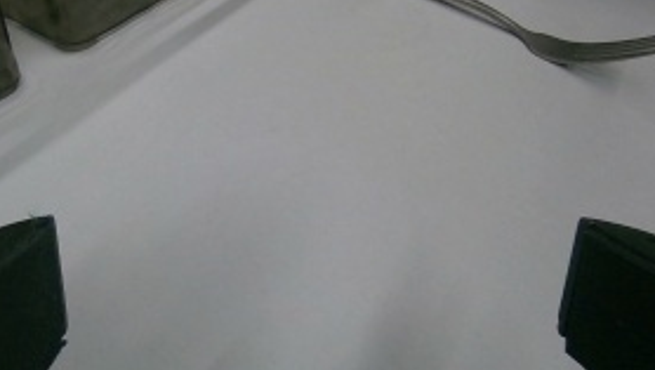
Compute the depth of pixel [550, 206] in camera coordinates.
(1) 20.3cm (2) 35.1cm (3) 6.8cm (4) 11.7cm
(1)
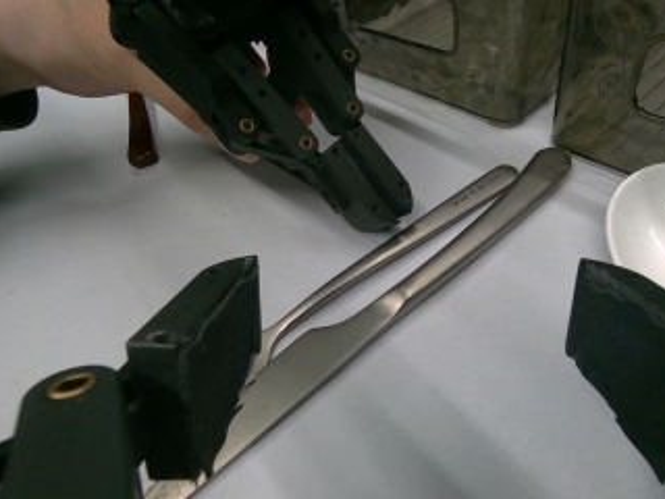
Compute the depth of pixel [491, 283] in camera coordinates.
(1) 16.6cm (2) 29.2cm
(1)
